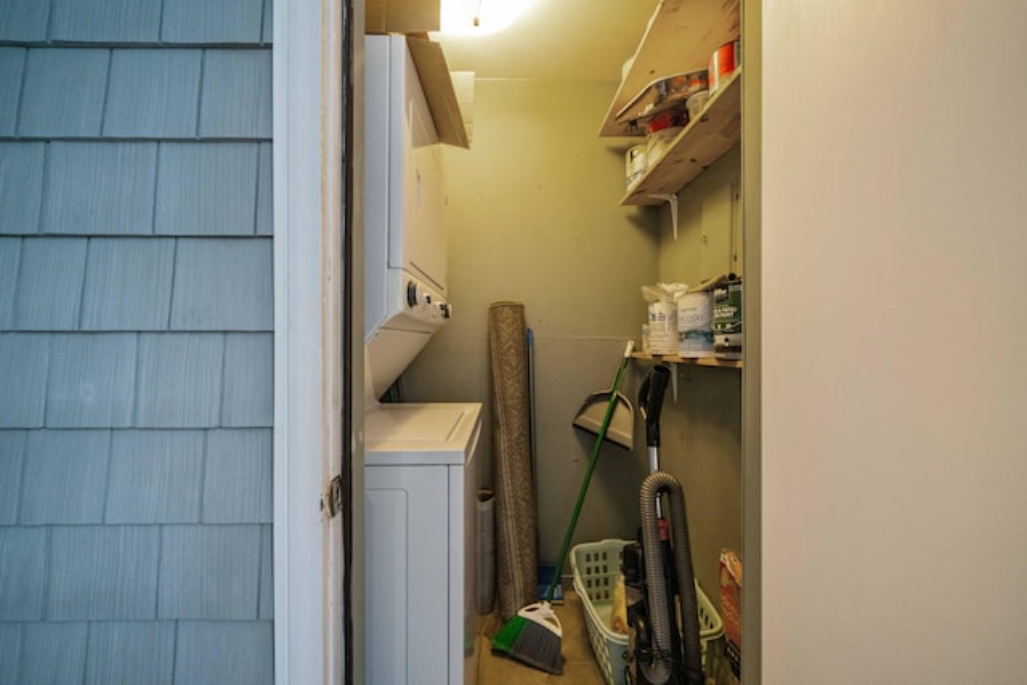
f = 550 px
From the viewpoint of this photo, the white container near (695, 324) is 1.75 m away.
Between the cardboard box near (438, 90) and the broom near (541, 616), the greater distance from the camera belongs to the broom.
The patterned rolled rug near (514, 459) lies at roughly 2.43 m from the camera.
The spot at (68, 459) has a depth from the camera of 1.07 m.
Ranking the spot at (397, 501) and the spot at (166, 464) by depth, the farther comes out as the spot at (397, 501).
A string stretched from the white container near (695, 324) to the broom near (541, 616) would measure 1.32 m.
Looking through the camera, the spot at (889, 66) is about 0.90 m away.
The vector from the patterned rolled rug near (514, 459) to the cardboard box near (438, 90) has a length of 1.51 m.
